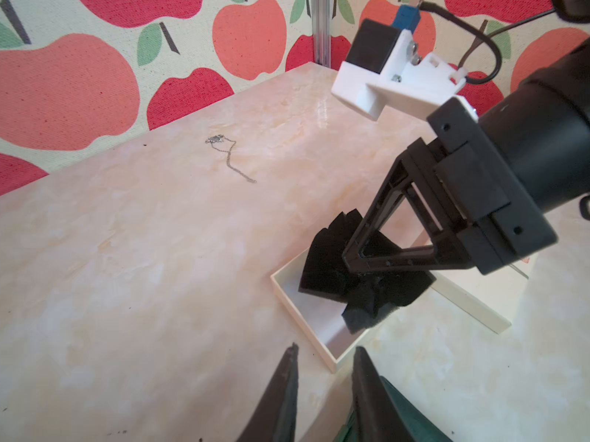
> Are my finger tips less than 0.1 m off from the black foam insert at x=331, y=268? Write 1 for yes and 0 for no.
1
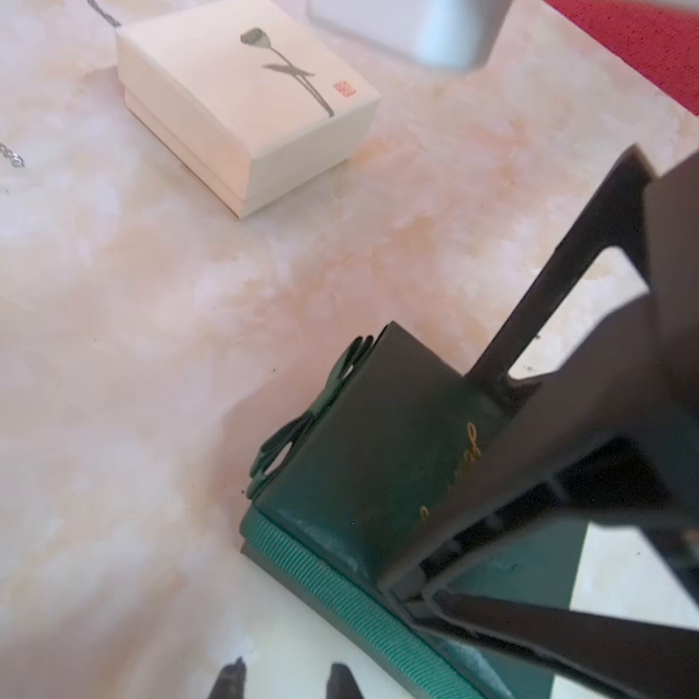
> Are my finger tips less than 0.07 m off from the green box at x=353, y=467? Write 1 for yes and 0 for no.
1
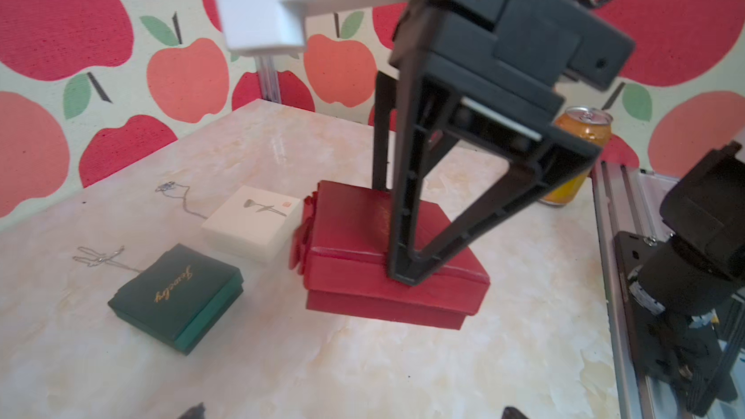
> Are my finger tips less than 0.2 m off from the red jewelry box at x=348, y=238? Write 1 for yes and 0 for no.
1
